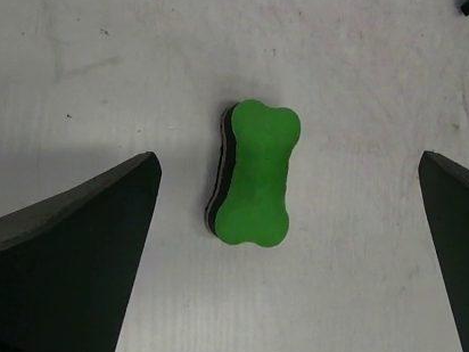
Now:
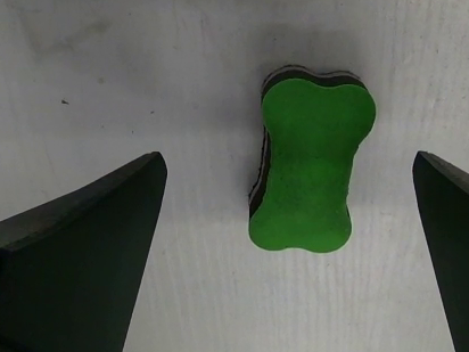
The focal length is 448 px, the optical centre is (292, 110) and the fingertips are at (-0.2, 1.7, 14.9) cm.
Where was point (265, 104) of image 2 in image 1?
[233, 116]
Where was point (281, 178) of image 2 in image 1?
[242, 174]
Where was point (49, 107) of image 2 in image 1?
[55, 120]
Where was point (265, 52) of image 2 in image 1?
[224, 93]
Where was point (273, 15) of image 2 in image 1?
[231, 68]
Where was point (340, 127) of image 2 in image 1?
[280, 135]
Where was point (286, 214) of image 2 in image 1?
[244, 207]
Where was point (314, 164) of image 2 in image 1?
[264, 163]
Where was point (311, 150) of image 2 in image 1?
[262, 152]
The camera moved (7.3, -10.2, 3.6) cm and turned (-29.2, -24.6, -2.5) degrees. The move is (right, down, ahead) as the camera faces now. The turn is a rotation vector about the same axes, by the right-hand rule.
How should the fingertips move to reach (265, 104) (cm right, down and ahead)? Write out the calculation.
Same point in image 1: (233, 116)
Lens distortion: small
Without the rotation = (233, 116) rotated by (29.2, 24.6, 2.5) degrees = (446, -140)
Disparity in y = -140 − 104 = -244 px
Pixels from centre = -140 − 110 = -250 px
Depth = (focal length × move down − pixels from centre × move ahead) ÷ disparity = (448 × (-10.2) − (-250) × 3.6) ÷ (-244) = (-4569.6 − (-900)) ÷ (-244) = -3669.6 ÷ (-244) = 15.0 cm
Right of the camera = (x − centre x) × depth ÷ focal length = (265 − 292) × 15.0 ÷ 448 = -0.9 cm
Down from the camera = (y − centre y) × depth ÷ focal length = (104 − 110) × 15.0 ÷ 448 = -0.2 cm
Offset = (right, down, depth) − fingertips = (-0.9, -0.2, 15.0) − (-0.2, 1.7, 14.9) = (-0.7, -1.9, 0.1) cm
Between the fingers? no
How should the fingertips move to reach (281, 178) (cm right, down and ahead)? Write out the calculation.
Same point in image 1: (242, 174)
Lens distortion: small
Without the rotation = (242, 174) rotated by (29.2, 24.6, 2.5) degrees = (450, -67)
Disparity in y = -67 − 178 = -245 px
Pixels from centre = -67 − 110 = -177 px
Depth = (focal length × move down − pixels from centre × move ahead) ÷ disparity = (448 × (-10.2) − (-177) × 3.6) ÷ (-245) = (-4569.6 − (-637.2)) ÷ (-245) = -3932.4 ÷ (-245) = 16.1 cm
Right of the camera = (x − centre x) × depth ÷ focal length = (281 − 292) × 16.1 ÷ 448 = -0.4 cm
Down from the camera = (y − centre y) × depth ÷ focal length = (178 − 110) × 16.1 ÷ 448 = 2.4 cm
Offset = (right, down, depth) − fingertips = (-0.4, 2.4, 16.1) − (-0.2, 1.7, 14.9) = (-0.2, 0.7, 1.2) cm
Between the fingers? maybe
